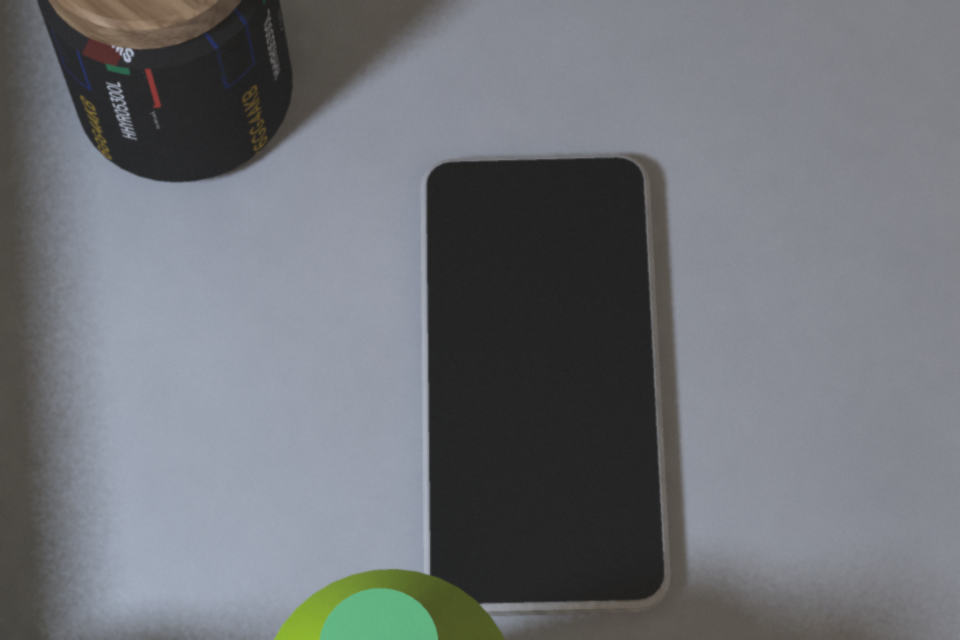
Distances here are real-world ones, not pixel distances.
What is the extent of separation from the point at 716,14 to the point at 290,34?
0.488ft

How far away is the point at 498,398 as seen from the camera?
2.539 feet

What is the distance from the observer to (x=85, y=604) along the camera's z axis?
0.76 metres

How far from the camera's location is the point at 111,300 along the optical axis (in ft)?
2.62

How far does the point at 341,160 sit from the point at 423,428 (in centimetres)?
10.5

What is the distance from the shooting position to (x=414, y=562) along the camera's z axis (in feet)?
2.50

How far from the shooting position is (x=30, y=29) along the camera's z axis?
844 millimetres

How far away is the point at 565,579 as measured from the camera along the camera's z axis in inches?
29.46

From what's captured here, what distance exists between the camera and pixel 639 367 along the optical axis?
0.78m

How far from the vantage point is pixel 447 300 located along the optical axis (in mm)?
788

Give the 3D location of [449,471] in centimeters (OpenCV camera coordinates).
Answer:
(-1.0, 4.8, 76.4)

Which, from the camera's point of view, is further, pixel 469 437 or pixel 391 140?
pixel 391 140

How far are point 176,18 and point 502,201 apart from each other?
0.14 m

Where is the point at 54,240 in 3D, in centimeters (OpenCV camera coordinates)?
(-14.3, -2.7, 81.0)

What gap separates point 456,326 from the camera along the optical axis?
78.5 centimetres

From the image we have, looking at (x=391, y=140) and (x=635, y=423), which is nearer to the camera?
(x=635, y=423)

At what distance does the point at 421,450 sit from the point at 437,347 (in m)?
0.03

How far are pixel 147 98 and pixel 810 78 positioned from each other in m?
0.23

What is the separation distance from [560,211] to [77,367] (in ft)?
0.55

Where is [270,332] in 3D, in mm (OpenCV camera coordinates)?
(-69, 4, 794)
